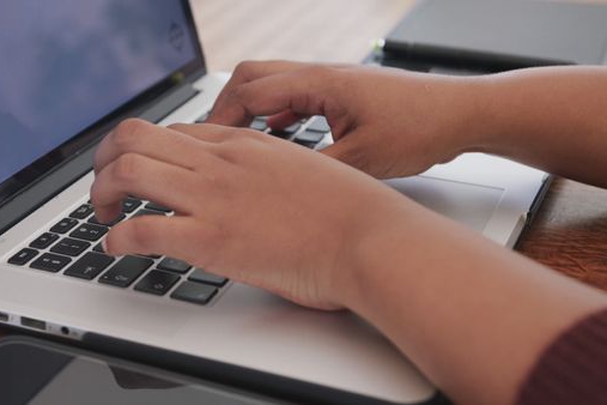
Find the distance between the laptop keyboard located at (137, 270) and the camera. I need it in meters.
0.754 meters.
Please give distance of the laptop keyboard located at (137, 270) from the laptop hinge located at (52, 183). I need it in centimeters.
14.0 centimeters.
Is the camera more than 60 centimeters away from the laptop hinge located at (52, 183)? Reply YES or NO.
YES.
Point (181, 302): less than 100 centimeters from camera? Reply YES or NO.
YES.
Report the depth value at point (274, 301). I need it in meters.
0.719 meters.
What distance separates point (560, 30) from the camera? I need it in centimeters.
107.6 centimeters.
